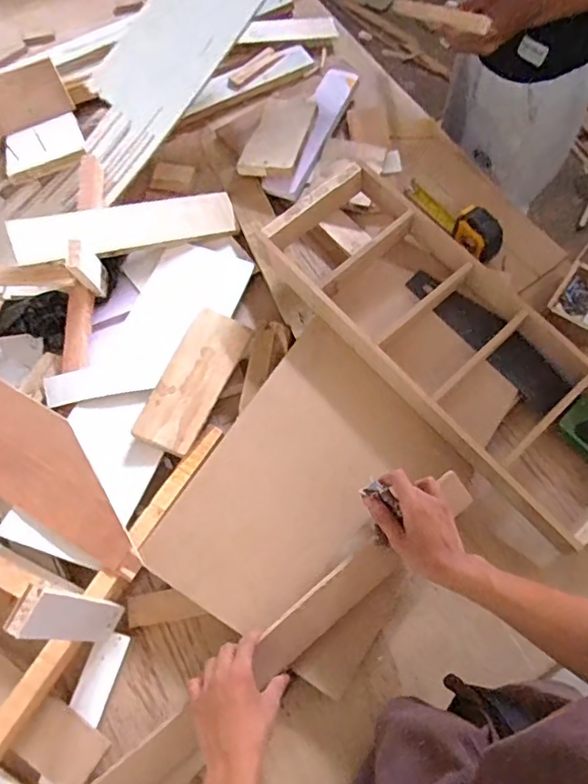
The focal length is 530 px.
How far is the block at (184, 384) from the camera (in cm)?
76.8
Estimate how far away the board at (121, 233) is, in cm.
82.0
